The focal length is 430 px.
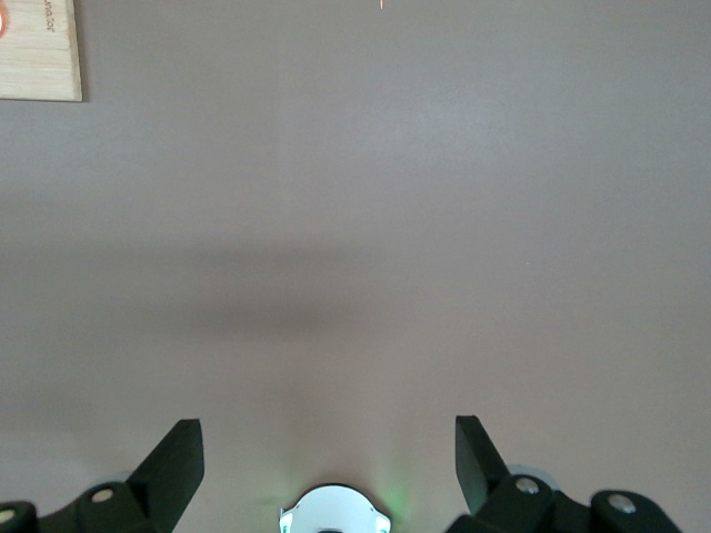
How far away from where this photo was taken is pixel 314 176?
60.9 cm

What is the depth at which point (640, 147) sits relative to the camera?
58.8 cm

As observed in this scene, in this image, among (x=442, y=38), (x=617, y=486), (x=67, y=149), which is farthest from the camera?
(x=617, y=486)

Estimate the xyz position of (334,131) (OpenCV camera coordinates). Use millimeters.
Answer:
(-32, -189, 594)

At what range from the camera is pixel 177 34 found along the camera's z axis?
572 millimetres

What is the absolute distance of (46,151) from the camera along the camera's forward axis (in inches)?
24.01

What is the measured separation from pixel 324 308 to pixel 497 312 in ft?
0.85

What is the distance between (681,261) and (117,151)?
0.83m

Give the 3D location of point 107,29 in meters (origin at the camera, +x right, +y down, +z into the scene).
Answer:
(-0.337, -0.321, 0.572)

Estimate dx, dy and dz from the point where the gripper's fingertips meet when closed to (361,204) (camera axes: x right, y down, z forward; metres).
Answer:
(0.015, -0.150, 0.452)

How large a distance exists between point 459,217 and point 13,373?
748mm

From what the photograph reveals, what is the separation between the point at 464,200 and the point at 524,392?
320 mm

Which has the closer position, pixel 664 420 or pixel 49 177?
pixel 49 177

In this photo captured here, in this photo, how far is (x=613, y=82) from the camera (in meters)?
0.57

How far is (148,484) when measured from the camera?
114 millimetres

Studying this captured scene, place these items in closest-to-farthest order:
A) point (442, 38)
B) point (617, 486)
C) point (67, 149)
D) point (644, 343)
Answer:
1. point (442, 38)
2. point (67, 149)
3. point (644, 343)
4. point (617, 486)

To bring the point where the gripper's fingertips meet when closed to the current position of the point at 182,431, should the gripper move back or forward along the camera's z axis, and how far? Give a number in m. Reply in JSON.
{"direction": "back", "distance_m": 0.028}

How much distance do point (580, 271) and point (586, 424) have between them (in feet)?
0.84

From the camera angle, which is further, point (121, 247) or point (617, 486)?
point (617, 486)

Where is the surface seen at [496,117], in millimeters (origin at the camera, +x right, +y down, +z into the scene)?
(188, -207, 585)

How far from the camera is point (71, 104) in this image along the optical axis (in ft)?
1.95

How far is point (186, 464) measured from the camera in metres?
0.14

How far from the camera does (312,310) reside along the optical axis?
65.4 cm

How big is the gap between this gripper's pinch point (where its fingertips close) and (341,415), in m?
0.56

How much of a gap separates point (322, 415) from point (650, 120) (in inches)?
25.34

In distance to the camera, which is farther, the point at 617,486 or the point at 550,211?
the point at 617,486

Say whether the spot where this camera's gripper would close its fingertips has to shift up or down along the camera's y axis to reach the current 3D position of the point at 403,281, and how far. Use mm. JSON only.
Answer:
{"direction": "up", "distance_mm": 40}
